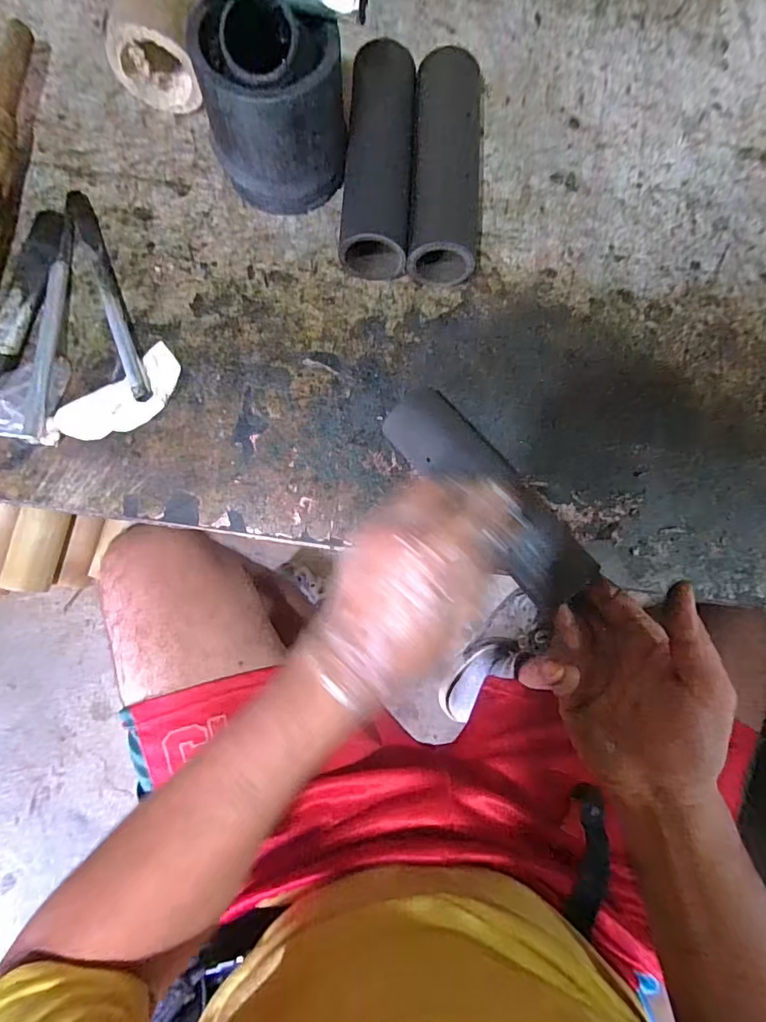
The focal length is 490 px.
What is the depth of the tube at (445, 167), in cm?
40.3
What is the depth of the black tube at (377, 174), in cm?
40.1
